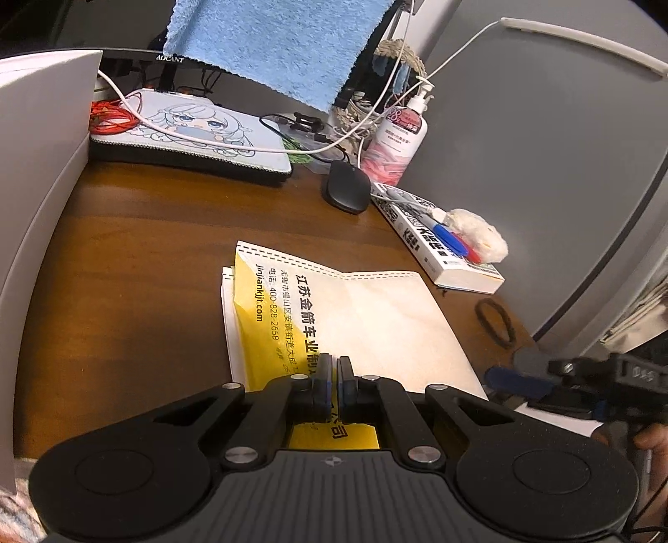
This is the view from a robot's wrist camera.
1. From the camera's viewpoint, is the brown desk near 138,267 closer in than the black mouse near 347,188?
yes
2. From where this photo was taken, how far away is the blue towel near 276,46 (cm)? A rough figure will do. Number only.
35
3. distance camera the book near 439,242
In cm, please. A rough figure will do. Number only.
34
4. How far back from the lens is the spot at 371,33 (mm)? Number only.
380
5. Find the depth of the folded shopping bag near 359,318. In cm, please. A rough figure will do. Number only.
20
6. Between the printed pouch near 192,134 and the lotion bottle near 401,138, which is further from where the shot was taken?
lotion bottle
